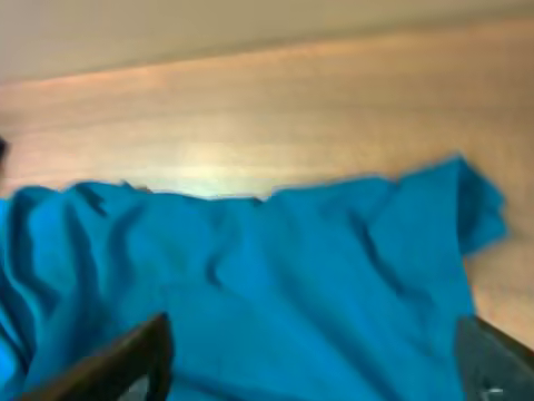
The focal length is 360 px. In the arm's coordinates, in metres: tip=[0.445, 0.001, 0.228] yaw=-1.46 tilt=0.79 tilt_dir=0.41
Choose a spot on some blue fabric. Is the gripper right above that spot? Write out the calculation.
Blue fabric: pixel (306, 283)
Spot straight below the gripper: (397, 323)
Gap right in the image ≈ -0.080 m
Gap up in the image ≈ 0.034 m
Image right, in the arm's axes = (cos(yaw), sin(yaw)) = (cos(-1.46), sin(-1.46)) = (0.111, -0.994)
Image up, in the arm's axes = (-sin(yaw), cos(yaw)) = (0.994, 0.111)
Move = gap right * image right + gap up * image up = -0.080 * (0.111, -0.994) + 0.034 * (0.994, 0.111) = (0.025, 0.083) m
Target = tip + move = (0.445, 0.001) + (0.025, 0.083) = (0.470, 0.084) m
Length of the move = sqrt(0.025^2 + 0.083^2) = 0.087 m
Lined up (within 0.02 m)? 0.087 >= 0.02, so no
